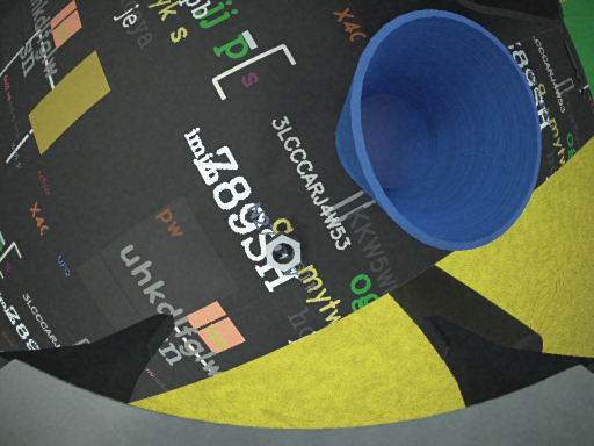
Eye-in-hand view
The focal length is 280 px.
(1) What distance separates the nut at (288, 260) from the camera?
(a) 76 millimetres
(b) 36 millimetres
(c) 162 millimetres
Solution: c
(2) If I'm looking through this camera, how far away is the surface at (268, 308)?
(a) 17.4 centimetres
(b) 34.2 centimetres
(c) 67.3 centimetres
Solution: a
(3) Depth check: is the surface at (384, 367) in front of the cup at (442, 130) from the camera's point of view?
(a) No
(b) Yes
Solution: a
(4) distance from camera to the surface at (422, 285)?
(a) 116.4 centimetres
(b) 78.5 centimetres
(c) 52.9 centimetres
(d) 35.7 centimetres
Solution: d
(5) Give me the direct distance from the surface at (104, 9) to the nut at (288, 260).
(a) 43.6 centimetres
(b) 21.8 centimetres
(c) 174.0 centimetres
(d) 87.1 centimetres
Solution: b
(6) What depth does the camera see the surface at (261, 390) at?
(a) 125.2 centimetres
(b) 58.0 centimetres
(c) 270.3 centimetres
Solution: a
